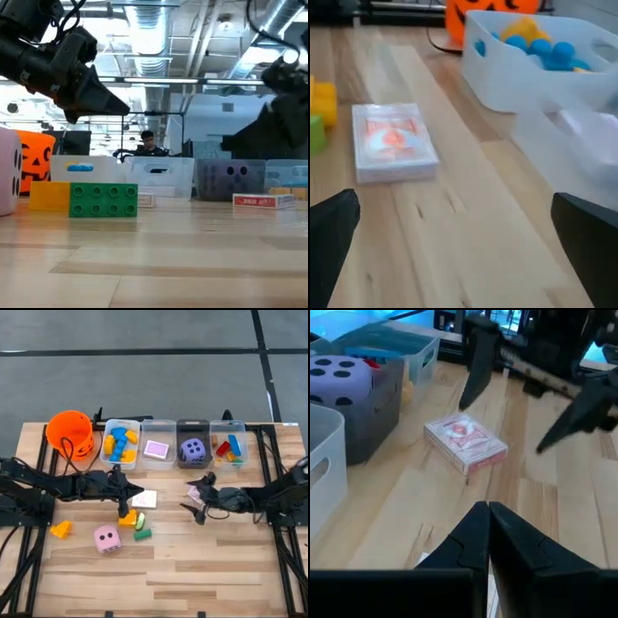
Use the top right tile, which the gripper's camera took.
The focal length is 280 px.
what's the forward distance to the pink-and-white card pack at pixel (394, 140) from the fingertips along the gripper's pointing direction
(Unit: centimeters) 13 cm.
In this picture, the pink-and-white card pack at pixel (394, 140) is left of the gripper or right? Left.
